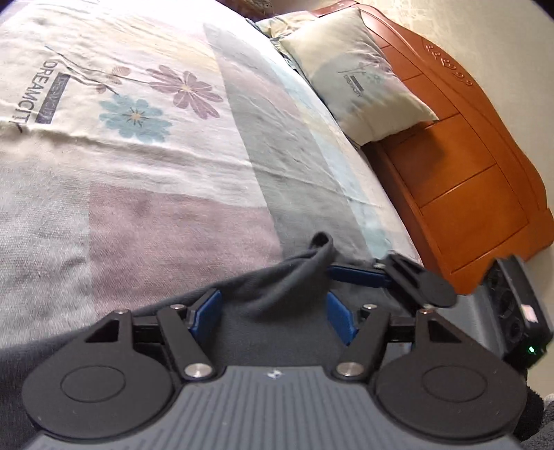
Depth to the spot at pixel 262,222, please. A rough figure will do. 24 centimeters
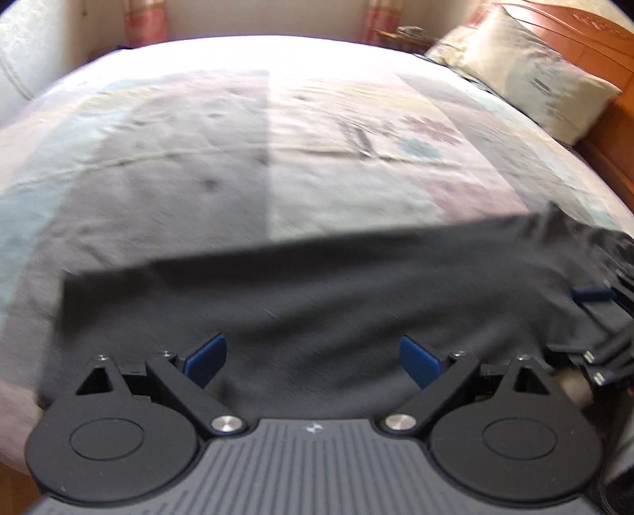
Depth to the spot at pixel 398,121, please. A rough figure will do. 42 centimeters
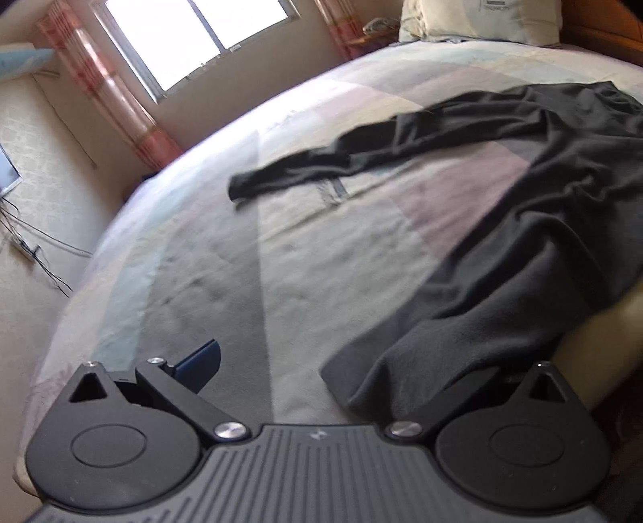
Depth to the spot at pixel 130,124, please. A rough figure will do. 189 centimeters
